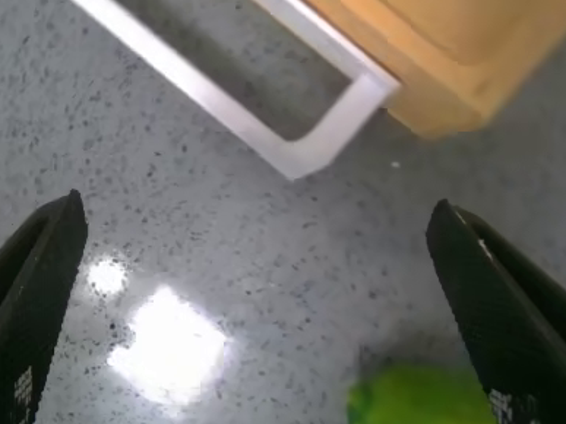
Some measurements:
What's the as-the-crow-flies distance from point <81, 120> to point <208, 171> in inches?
approx 2.9 in
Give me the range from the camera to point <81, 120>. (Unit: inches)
Close to 9.7 in.
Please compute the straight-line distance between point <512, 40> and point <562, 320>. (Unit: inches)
Approximately 4.5 in.
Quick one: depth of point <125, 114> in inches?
Its depth is about 9.7 in.
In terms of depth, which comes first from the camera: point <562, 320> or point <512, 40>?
Should be point <562, 320>.
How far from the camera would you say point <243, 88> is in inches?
Close to 9.7 in.
